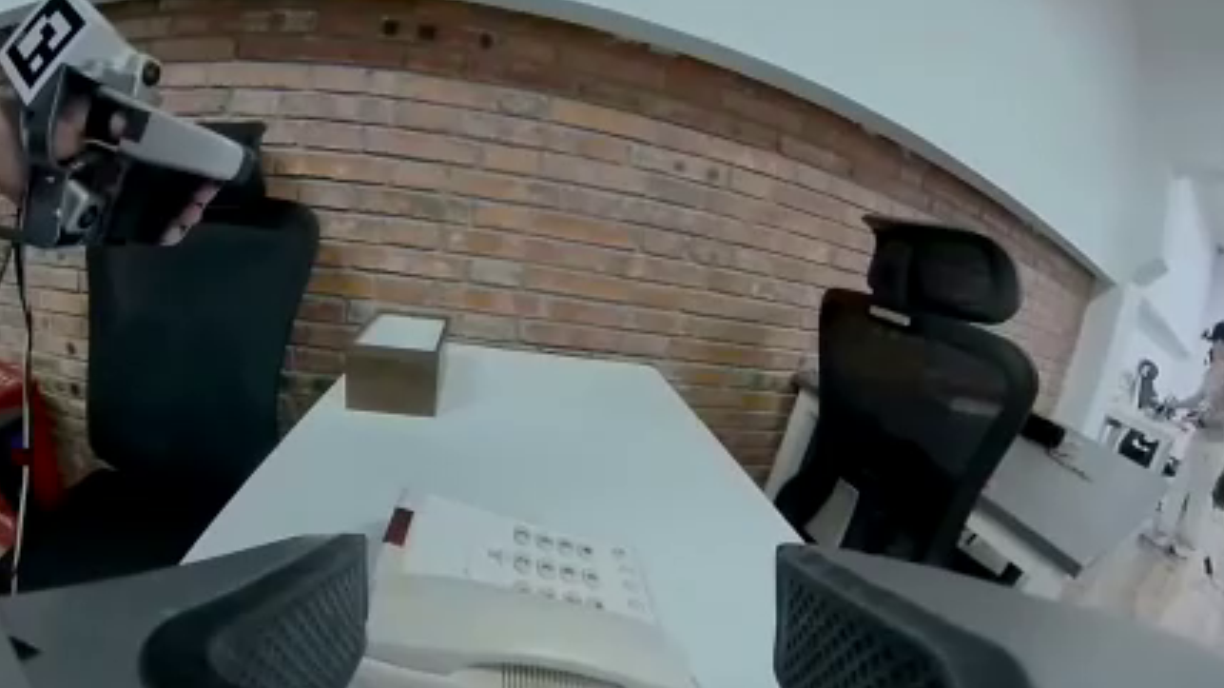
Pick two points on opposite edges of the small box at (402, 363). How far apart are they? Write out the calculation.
Physical size ≈ 13.0 cm
Edge pixels: (346, 359), (440, 367)
Apparent size = √((440 - 346)² + (367 - 359)²) = 94 px
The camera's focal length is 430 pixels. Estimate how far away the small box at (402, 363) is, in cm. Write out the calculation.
Distance = focal length · physical size / apparent size = 430 · 13.0 / 94 = 59.5 cm
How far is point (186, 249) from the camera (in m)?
0.64
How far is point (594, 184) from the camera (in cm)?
88.7
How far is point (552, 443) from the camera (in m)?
0.58
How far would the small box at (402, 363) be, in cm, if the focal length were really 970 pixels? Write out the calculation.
Distance = focal length · physical size / apparent size = 970 · 13.0 / 94 = 134.1 cm
